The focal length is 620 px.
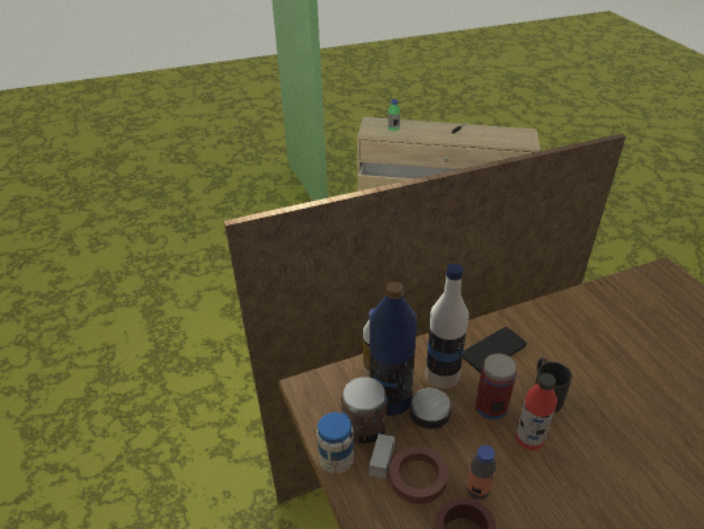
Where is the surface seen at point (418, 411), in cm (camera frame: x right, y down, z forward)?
(13.4, 29.5, 121.4)

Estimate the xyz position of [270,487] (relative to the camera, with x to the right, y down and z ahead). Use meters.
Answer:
(-0.286, 0.789, 2.169)

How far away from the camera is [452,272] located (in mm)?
1136

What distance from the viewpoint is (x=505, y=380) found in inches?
45.51

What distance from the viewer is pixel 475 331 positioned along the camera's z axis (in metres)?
1.437

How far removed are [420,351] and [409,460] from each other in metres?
0.296

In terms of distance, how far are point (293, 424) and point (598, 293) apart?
98.0 centimetres

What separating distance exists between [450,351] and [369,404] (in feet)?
0.682

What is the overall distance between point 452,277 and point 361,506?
0.449m

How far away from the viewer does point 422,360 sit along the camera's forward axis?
1.369 m

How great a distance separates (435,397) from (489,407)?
0.364 feet

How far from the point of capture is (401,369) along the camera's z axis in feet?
3.828

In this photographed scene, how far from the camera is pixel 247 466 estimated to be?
224.0cm

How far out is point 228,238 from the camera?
1.414 m

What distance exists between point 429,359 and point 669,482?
0.520 meters

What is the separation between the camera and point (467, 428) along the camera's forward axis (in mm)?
1219

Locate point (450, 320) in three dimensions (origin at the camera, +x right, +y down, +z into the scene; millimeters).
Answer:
(191, 110, 1184)

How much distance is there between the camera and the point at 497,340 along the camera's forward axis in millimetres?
1400
